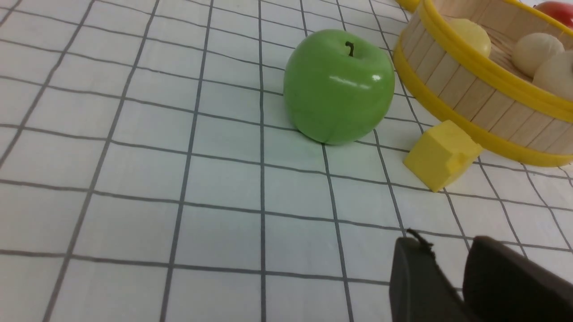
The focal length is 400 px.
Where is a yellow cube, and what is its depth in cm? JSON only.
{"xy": [444, 152], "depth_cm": 28.7}
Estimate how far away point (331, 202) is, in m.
0.267
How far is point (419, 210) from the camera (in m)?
0.286
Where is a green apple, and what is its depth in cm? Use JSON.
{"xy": [339, 72], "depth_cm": 26.2}
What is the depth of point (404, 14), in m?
0.523
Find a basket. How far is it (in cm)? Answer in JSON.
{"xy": [468, 86], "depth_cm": 34.4}
